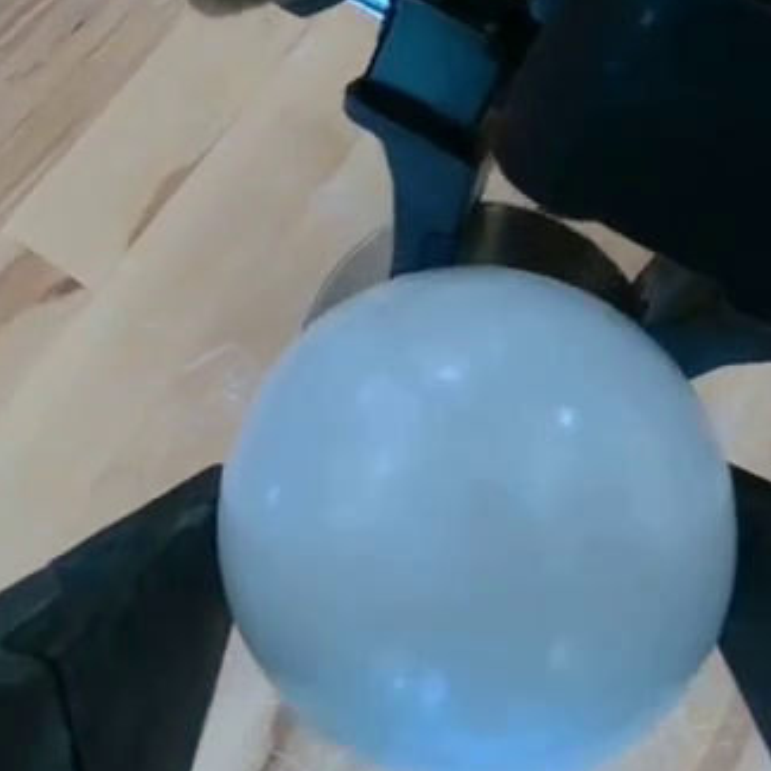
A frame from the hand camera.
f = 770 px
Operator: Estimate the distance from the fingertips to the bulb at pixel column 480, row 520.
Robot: 0.032 metres
